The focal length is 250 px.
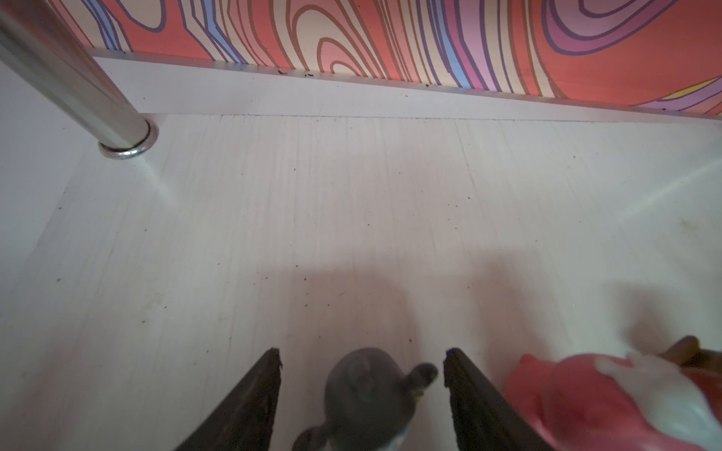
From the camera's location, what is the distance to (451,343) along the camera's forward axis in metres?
0.120

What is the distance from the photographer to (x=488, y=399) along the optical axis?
0.225 feet

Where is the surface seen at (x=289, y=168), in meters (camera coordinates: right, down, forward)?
(-0.044, -0.030, 0.154)

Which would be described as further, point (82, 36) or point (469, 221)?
point (82, 36)

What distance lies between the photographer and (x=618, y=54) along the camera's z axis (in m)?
0.304

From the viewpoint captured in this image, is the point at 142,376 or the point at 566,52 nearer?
the point at 142,376

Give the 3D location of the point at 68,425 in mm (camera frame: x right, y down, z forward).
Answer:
(-110, 71, 94)

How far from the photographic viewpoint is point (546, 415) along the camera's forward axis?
8.2cm

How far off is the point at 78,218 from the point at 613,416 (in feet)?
0.736

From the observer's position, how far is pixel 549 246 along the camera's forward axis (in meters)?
0.148

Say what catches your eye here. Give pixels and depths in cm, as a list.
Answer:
- grey figurine (366, 394): 7.1 cm

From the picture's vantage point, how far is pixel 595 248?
151 millimetres

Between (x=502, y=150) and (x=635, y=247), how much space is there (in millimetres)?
95

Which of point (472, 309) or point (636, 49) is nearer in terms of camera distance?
point (472, 309)

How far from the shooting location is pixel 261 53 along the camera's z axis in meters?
0.309

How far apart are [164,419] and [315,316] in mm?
66

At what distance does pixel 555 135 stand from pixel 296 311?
0.216 metres

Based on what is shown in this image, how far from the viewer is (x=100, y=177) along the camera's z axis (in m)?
0.139
